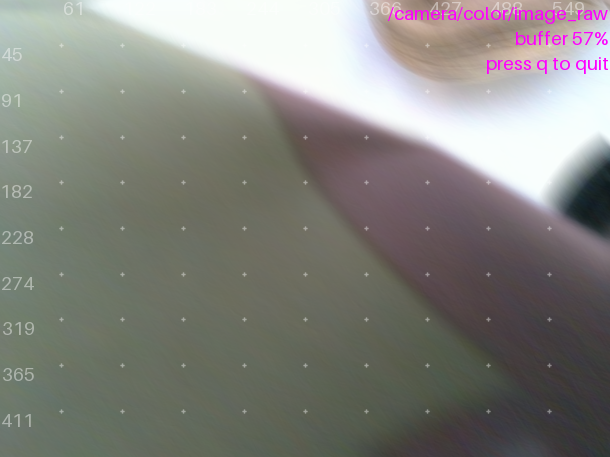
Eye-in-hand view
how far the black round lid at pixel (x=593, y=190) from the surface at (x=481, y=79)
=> Best guess: 140 mm.
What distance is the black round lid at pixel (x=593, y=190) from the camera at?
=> Estimated at 102 mm.
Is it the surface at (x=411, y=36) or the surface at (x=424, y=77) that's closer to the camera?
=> The surface at (x=411, y=36).
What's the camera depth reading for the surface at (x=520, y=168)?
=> That's 205 mm.
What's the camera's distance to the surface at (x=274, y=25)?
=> That's 269 mm.
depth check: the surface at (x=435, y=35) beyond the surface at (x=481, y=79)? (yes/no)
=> No.
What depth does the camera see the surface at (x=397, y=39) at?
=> 170 mm or so.
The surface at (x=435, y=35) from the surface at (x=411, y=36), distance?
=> Straight line: 10 mm.
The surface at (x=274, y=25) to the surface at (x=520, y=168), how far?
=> That's roughly 192 mm.
